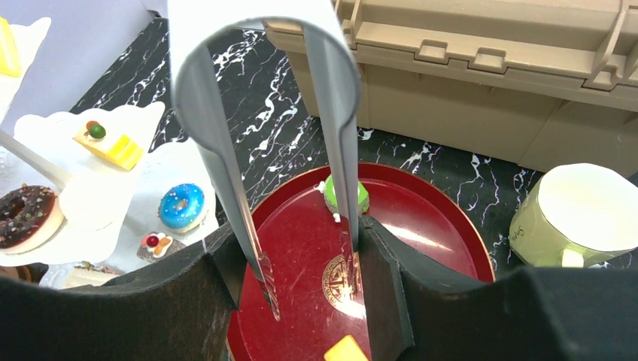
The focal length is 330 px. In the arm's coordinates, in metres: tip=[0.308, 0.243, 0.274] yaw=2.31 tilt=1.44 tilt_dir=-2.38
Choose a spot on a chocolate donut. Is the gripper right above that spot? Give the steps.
Chocolate donut: at (27, 204)
Going straight down, the gripper lands at: (353, 320)
Offset right in the picture ~ -0.293 m
Offset up in the picture ~ 0.087 m
Picture right, in the arm's axes = (cos(yaw), sin(yaw)) = (cos(2.31), sin(2.31)) = (-0.674, 0.739)
Picture up, in the arm's axes = (-sin(yaw), cos(yaw)) = (-0.739, -0.674)
Move = offset right * picture right + offset up * picture up = -0.293 * (-0.674, 0.739) + 0.087 * (-0.739, -0.674) = (0.133, -0.275) m
Target = tip + move = (0.308, 0.243) + (0.133, -0.275) = (0.441, -0.032) m
Length of the move = sqrt(0.133**2 + (-0.275)**2) = 0.305 m
Lined up (within 0.02 m)? 0.305 >= 0.02, so no
